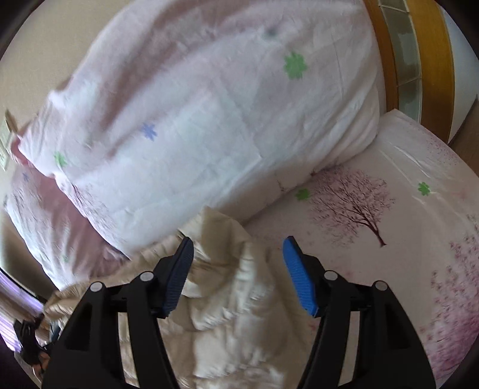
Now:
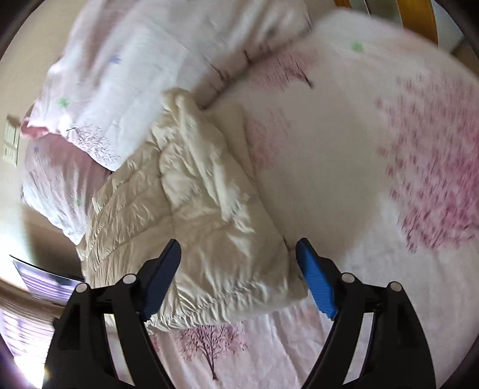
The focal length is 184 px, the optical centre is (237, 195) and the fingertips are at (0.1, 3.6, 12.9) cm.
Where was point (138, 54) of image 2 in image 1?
[187, 140]
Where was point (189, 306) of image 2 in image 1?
out of view
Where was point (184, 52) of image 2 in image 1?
[257, 162]
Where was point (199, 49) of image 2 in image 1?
[276, 162]
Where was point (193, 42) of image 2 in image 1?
[273, 151]
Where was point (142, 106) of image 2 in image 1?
[172, 209]
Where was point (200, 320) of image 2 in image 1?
out of view
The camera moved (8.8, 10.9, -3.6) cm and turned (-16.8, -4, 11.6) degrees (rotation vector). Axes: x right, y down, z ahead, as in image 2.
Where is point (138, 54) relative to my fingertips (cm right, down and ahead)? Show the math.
In image 1: (187, 140)
Lens distortion: too large to triangulate
Depth by eye ≈ 16.3 cm
Right of the camera ≈ -13.2 cm
Down from the camera ≈ -18.7 cm
From the fingertips = (right, down, depth) − fingertips = (-13.2, -18.7, 16.3) − (0.1, 3.6, 12.9) = (-13.3, -22.3, 3.4) cm
If I closed now, would that point be between the fingertips? no
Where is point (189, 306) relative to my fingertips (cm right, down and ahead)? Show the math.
In image 1: out of view, so can't triangulate
Depth by eye ≈ 13.2 cm
Right of the camera ≈ -4.0 cm
Down from the camera ≈ 9.5 cm
From the fingertips = (right, down, depth) − fingertips = (-4.0, 9.5, 13.2) − (0.1, 3.6, 12.9) = (-4.1, 5.9, 0.3) cm
If I closed now, would that point be between the fingertips? no
